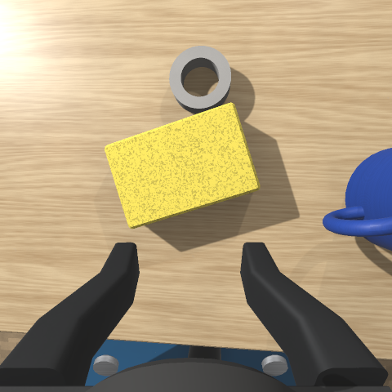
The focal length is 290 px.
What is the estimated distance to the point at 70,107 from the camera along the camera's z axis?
0.897ft

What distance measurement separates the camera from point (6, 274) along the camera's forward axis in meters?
0.28

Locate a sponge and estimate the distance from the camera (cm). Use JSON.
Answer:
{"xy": [182, 167], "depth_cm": 23.2}

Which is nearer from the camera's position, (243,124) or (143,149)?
(143,149)

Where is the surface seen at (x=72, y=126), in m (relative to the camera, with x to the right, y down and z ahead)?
(-0.116, -0.066, 0.274)

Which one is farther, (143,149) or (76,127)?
(76,127)

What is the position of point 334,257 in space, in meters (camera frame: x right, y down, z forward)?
(0.120, 0.054, 0.259)

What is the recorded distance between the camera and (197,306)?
27.0 cm

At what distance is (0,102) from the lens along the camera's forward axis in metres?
0.28

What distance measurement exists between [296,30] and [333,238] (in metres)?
0.18

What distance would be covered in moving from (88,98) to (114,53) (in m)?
0.05

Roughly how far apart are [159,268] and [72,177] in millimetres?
119

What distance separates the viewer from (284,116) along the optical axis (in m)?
0.26

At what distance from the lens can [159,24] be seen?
265 millimetres

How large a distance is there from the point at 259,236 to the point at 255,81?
0.14 meters

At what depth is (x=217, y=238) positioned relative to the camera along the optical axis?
0.27 m

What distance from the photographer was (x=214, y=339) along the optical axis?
0.27 m
